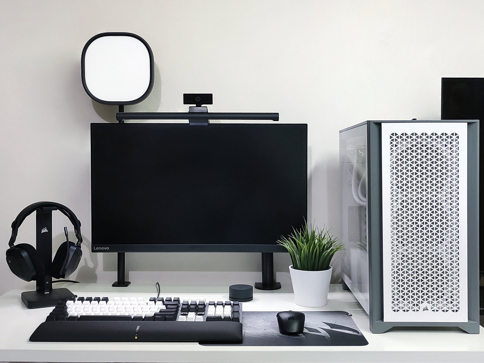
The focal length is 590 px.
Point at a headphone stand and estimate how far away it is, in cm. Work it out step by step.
Location: (46, 258)
Endpoints: (44, 206), (44, 306)
Apparent span = 306 − 206 = 100 px
True span ≈ 25.7 cm
Distance = focal length × true span / apparent span = 590 × 25.7 / 100 = 151.6 cm
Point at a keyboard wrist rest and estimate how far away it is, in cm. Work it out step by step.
Location: (136, 331)
Endpoints: (32, 334), (241, 331)
Apparent span = √((241 − 32)² + (334 − 331)²) = 209 px
True span ≈ 43.7 cm
Distance = focal length × true span / apparent span = 590 × 43.7 / 209 = 123.4 cm
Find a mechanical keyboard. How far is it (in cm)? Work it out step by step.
Location: (141, 321)
Endpoints: (35, 329), (241, 319)
Apparent span = √((241 − 35)² + (329 − 319)²) = 206 px
True span ≈ 44.4 cm
Distance = focal length × true span / apparent span = 590 × 44.4 / 206 = 127.2 cm
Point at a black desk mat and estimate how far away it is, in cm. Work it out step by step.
Location: (311, 333)
Endpoints: (202, 344), (360, 331)
Apparent span = √((360 − 202)² + (344 − 331)²) = 159 px
True span ≈ 34.4 cm
Distance = focal length × true span / apparent span = 590 × 34.4 / 159 = 127.6 cm
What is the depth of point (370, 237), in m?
1.270
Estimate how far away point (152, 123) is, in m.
1.632
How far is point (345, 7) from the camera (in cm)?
168.8
